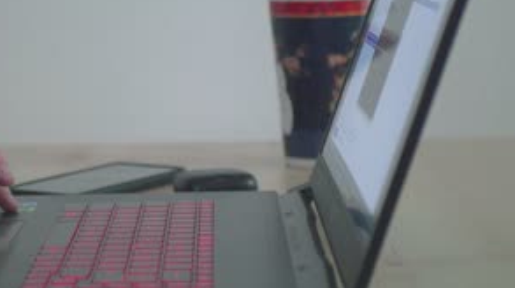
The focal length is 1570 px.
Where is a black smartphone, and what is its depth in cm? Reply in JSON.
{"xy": [102, 180], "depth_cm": 113.5}
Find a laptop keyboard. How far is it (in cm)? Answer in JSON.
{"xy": [125, 257], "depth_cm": 87.8}
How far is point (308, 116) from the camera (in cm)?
117.7
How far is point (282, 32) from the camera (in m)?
1.165
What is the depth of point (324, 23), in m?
1.145
